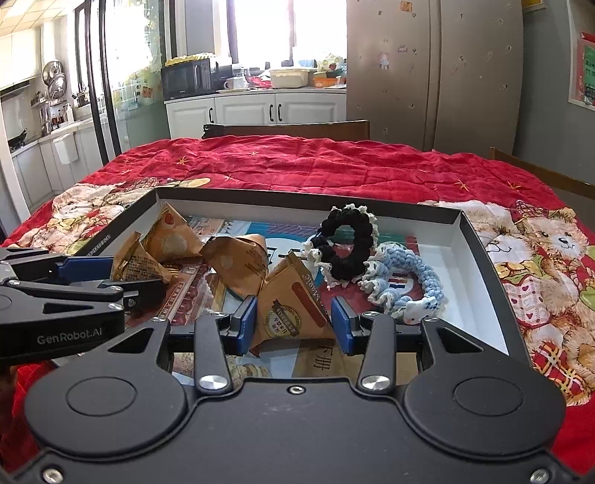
In this photo, does the pale blue crocheted scrunchie at (405, 283) lie less than 12 centimeters from the point the shot was taken from? (Y/N) Answer: N
Work out whether the red bear-print quilt at (298, 164) or the black crocheted scrunchie at (351, 242) is the more distant one. Answer: the red bear-print quilt
In three-dimensional space, how far apart are the red bear-print quilt at (298, 164) and the pale blue crocheted scrunchie at (405, 283)? Answer: roughly 27.0 centimeters
When you look at this photo, can you tell me which of the two, the point at (456, 40) or the point at (245, 24), is positioned farther away from the camera that took it? Answer: the point at (245, 24)
